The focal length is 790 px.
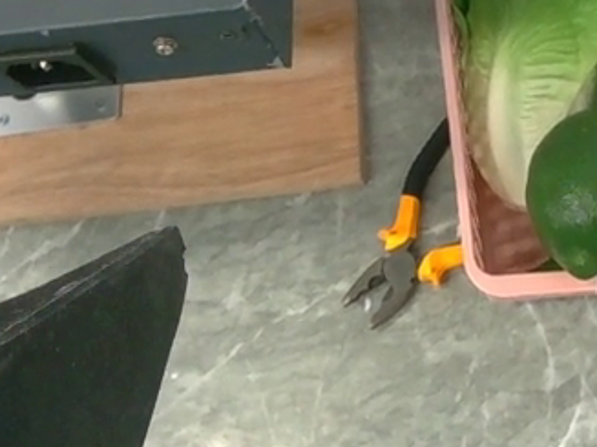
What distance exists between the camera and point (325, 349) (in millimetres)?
503

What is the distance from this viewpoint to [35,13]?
234 millimetres

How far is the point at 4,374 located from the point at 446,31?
0.378 m

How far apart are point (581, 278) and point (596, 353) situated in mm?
116

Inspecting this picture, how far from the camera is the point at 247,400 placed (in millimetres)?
511

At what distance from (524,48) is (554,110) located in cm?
3.9

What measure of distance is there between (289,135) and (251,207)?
5.4 centimetres

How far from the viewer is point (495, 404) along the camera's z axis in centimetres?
46.3

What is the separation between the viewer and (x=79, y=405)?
116 millimetres

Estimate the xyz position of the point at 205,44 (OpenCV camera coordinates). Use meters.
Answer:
(-0.027, -0.053, 0.240)

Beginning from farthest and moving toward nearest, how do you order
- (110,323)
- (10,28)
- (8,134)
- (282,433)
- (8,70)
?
(8,134)
(282,433)
(8,70)
(10,28)
(110,323)

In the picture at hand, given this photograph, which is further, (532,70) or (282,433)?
(282,433)

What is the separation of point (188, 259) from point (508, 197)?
22.4 cm

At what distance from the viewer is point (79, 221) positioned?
581 mm

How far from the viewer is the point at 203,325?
20.96 inches

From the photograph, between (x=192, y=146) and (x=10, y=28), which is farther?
(x=192, y=146)

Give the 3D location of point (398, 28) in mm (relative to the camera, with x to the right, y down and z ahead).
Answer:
(70, -137, 545)

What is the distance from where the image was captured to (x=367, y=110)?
0.536 meters

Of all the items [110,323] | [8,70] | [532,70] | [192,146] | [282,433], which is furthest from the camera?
[192,146]

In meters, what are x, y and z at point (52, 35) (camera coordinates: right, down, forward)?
(-0.068, -0.053, 0.234)

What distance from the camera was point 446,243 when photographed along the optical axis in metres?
0.494

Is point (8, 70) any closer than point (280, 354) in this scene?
Yes

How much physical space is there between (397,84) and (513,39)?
13.3 cm
